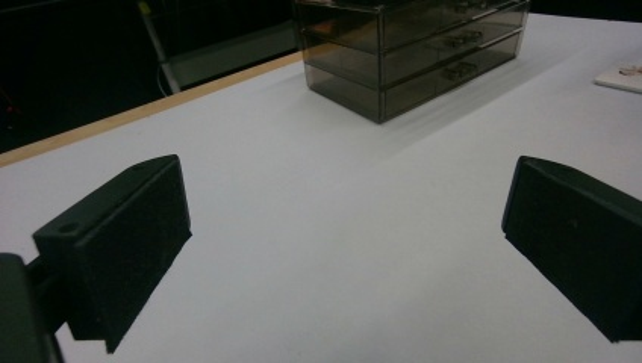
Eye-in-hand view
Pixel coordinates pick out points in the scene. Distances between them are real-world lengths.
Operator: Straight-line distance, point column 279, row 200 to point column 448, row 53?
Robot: 235 mm.
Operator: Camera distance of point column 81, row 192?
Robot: 295 mm.
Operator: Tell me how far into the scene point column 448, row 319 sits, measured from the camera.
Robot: 165 mm.
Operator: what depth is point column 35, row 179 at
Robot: 324 mm.
